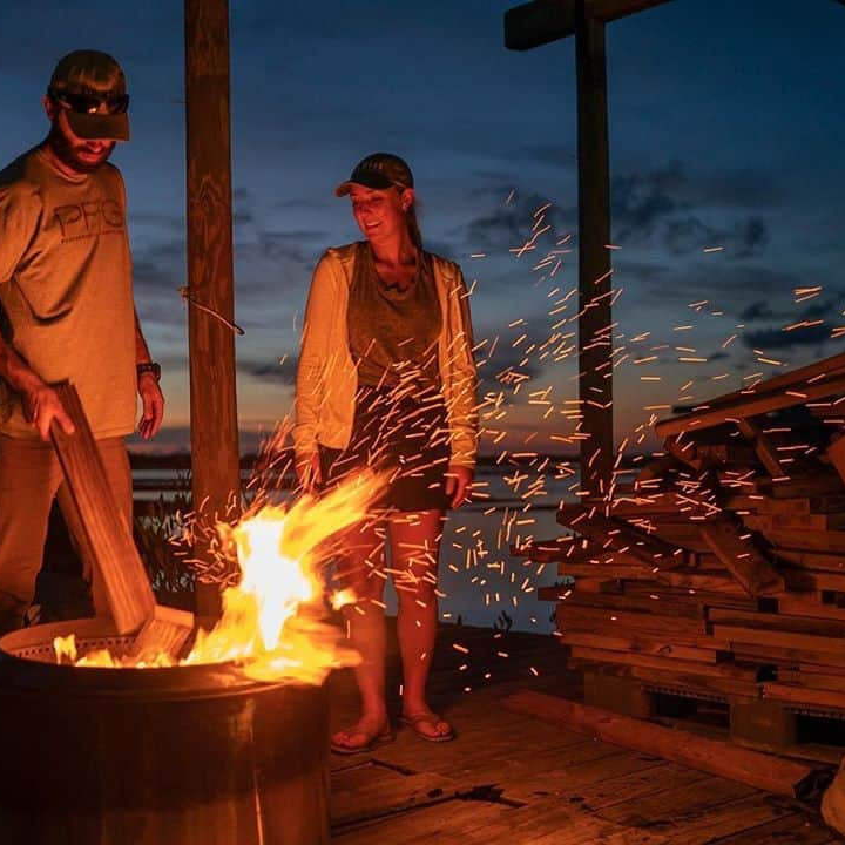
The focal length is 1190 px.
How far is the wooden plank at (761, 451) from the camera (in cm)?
498.8
